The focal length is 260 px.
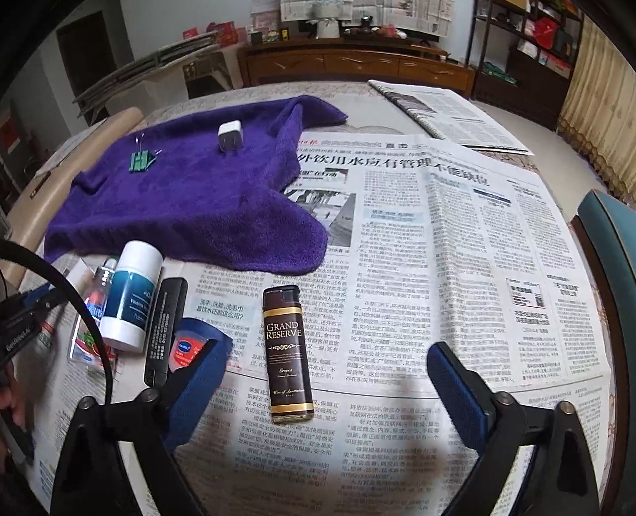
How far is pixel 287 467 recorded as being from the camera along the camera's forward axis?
10.0 centimetres

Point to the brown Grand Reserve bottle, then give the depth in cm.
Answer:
(289, 348), 13.1 cm

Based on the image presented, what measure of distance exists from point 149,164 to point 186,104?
296 mm

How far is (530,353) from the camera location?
0.118m

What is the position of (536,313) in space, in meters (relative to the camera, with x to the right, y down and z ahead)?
(0.162, 0.038, 0.134)

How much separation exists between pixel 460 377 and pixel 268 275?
132mm

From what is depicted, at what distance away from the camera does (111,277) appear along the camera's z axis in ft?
0.488

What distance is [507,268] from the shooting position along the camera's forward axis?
0.159m

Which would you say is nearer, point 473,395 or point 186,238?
point 473,395

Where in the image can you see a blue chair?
(619, 255)

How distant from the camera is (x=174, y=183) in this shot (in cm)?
24.0

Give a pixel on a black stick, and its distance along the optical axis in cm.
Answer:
(166, 329), 13.8 cm

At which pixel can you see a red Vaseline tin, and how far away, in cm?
(189, 348), 12.3 cm

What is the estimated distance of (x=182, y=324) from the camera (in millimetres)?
132

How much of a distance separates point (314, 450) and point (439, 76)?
2187mm

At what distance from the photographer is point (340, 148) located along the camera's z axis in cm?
25.7

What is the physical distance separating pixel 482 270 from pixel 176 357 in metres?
0.210

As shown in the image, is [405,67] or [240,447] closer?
[240,447]

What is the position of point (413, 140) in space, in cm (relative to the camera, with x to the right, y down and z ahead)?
(10.7, -13.5, 25.5)

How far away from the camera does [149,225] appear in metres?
0.163
